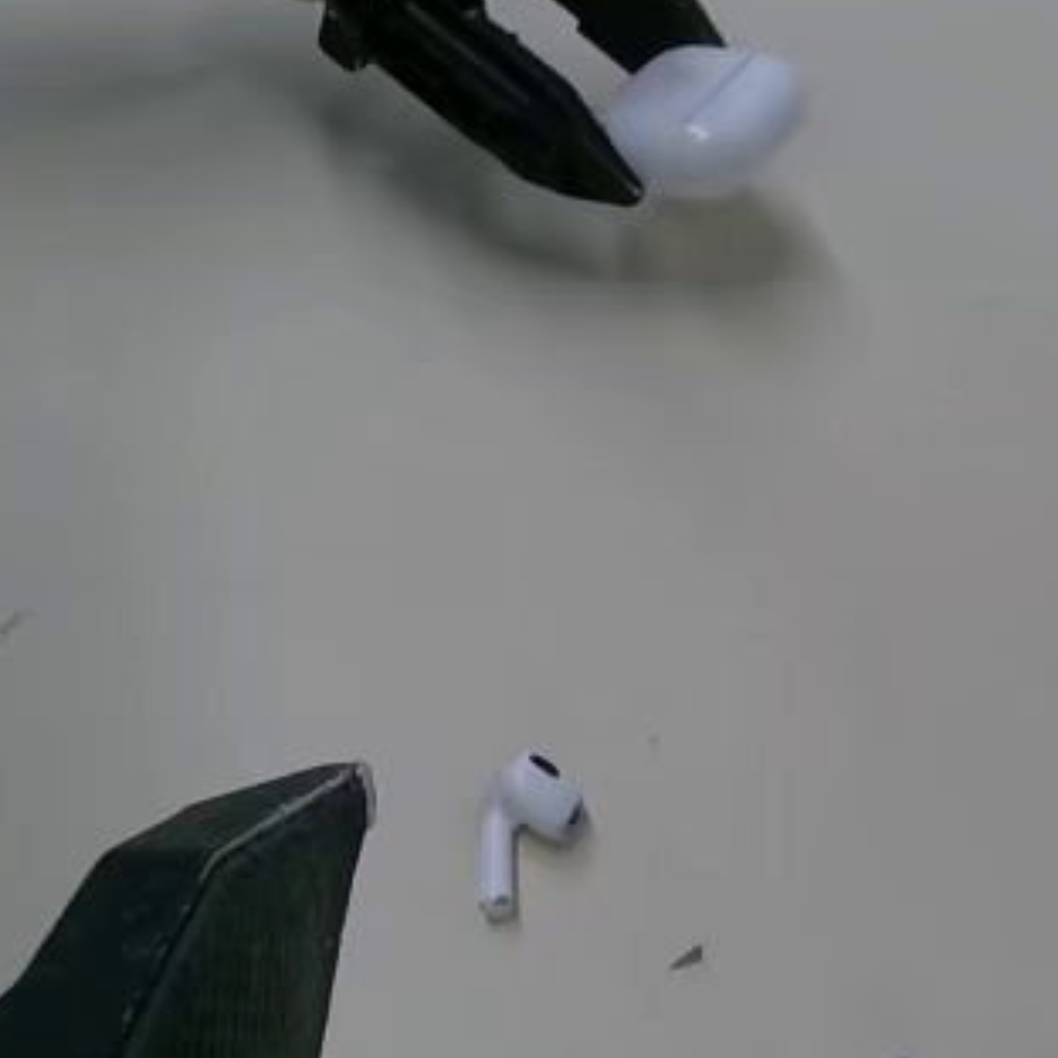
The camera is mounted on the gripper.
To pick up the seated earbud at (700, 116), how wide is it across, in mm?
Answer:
Roughly 41 mm
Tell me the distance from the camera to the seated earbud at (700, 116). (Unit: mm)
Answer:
Roughly 309 mm
